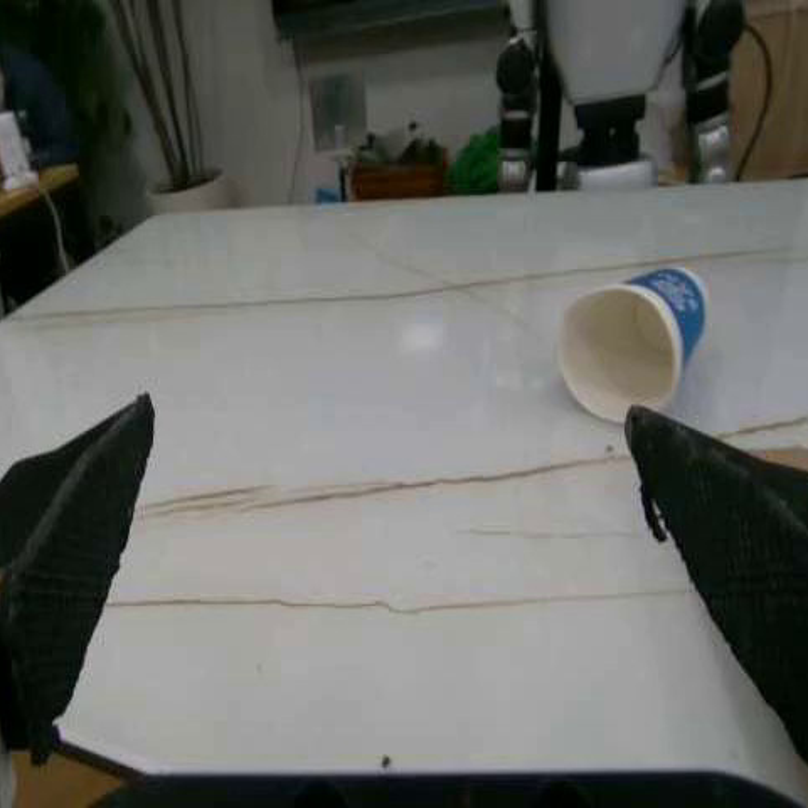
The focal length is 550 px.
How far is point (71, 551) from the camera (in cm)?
8.5
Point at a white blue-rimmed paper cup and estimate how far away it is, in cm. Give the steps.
Pixel: (632, 335)
Edges: (563, 371), (703, 324)
Span in the image = √((703 - 563)² + (371 - 324)²) = 148 px
True span ≈ 10.7 cm
Depth = focal length × true span / span in the image = 550 × 10.7 / 148 = 39.8 cm
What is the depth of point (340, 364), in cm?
53.2
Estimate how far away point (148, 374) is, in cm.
57.6
